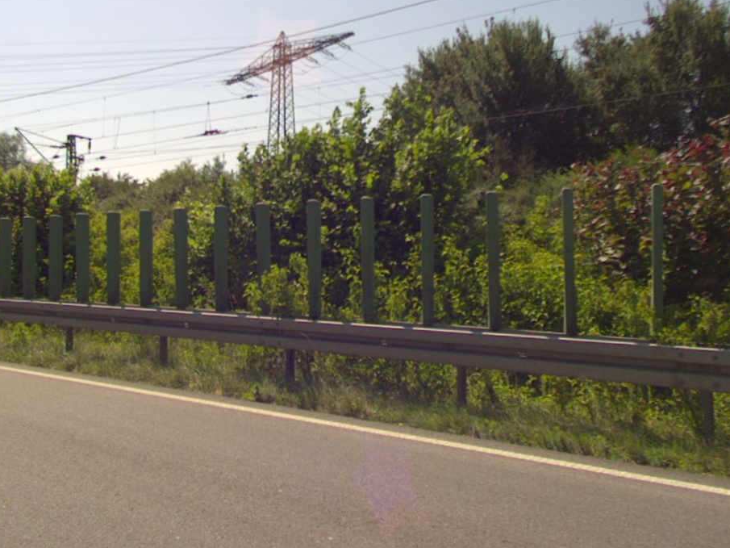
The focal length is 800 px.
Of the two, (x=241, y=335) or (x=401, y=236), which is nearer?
(x=241, y=335)

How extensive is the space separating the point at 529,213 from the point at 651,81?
30.2m

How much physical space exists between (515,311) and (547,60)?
1390 inches

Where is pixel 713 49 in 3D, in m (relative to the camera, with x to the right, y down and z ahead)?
(14.58, -9.31, 36.43)

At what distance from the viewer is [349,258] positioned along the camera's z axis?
1191 centimetres

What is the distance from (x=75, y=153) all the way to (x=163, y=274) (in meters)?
35.2

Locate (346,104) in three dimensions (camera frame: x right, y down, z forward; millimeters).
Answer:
(-305, -2653, 12951)

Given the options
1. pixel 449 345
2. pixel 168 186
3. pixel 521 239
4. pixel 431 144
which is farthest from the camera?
pixel 168 186

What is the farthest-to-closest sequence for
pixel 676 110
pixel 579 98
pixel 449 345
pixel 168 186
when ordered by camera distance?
pixel 168 186 > pixel 579 98 > pixel 676 110 > pixel 449 345

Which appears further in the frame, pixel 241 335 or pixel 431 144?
pixel 431 144

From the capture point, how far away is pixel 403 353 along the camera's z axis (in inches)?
292

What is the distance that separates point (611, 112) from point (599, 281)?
33386mm

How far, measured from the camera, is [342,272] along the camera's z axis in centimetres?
1181

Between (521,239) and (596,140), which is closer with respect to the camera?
(521,239)

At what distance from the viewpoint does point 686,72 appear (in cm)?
3661

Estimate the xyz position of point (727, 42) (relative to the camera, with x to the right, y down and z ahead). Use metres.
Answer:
(15.16, -9.62, 36.56)

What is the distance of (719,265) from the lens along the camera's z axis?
370 inches

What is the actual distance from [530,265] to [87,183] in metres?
11.2

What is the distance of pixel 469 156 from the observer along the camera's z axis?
41.1 ft

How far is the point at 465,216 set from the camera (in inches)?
498

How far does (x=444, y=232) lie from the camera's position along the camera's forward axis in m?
11.5

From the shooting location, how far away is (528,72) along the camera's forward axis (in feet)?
135

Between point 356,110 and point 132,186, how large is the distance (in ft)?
177
